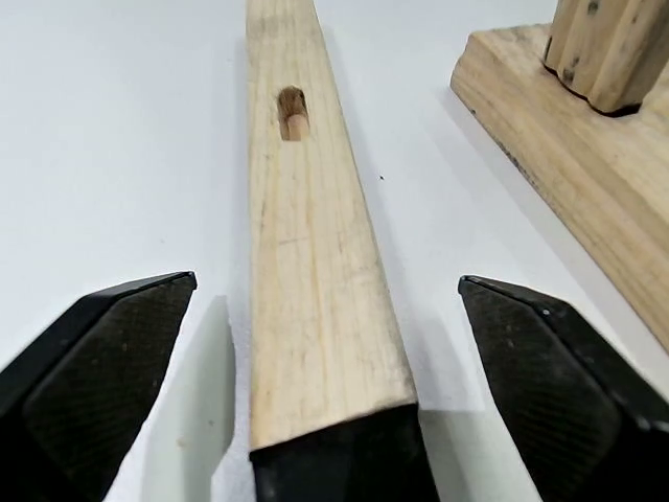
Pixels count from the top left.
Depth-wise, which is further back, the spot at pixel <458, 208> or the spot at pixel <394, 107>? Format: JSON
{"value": "spot at pixel <394, 107>"}
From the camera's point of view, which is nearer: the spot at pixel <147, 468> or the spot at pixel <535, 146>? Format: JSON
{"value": "spot at pixel <147, 468>"}
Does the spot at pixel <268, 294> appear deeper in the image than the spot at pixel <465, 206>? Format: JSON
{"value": false}
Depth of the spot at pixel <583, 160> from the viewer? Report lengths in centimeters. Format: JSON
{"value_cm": 11.2}
